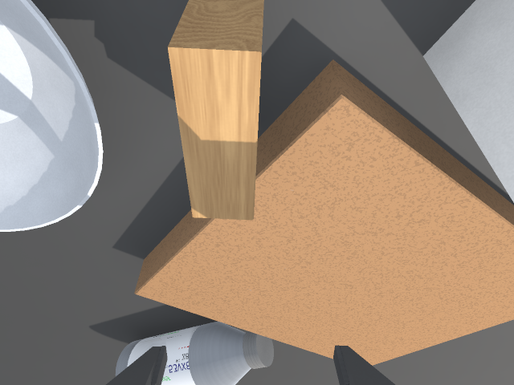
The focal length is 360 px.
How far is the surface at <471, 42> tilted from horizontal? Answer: About 90°.
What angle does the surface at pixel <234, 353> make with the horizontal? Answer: About 69°.
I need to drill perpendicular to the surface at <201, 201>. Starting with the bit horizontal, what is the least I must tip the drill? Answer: About 90°.
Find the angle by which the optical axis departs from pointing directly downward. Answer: About 46°.
